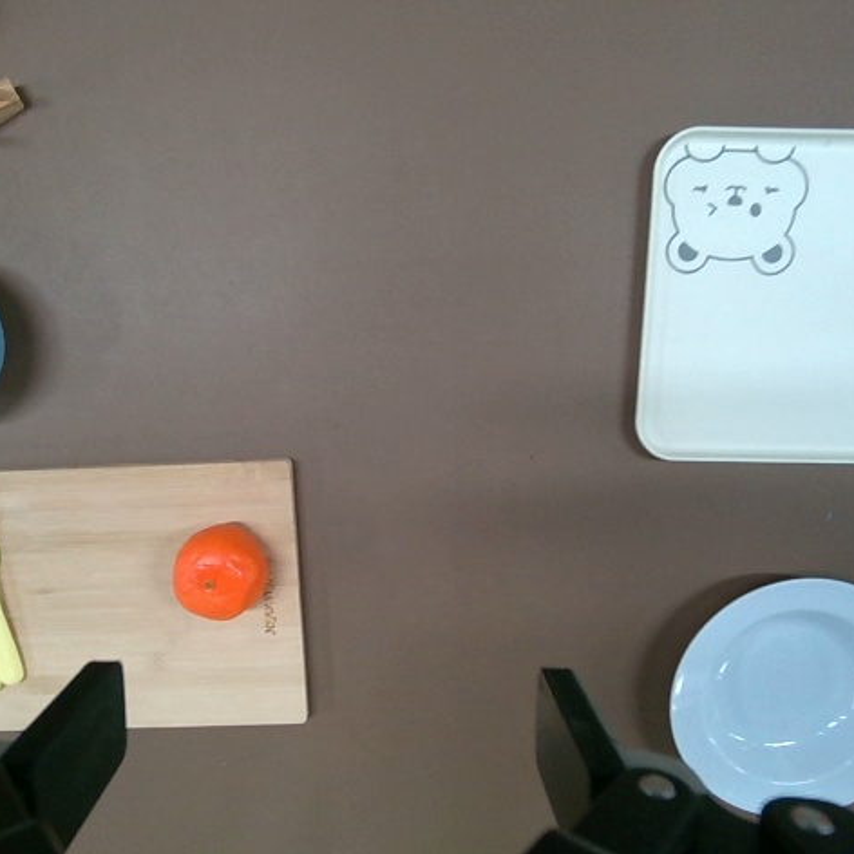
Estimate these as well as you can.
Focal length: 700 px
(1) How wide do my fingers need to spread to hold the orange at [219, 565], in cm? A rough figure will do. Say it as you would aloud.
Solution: seven centimetres
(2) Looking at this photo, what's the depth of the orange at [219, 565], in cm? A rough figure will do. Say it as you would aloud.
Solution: fifty-four centimetres
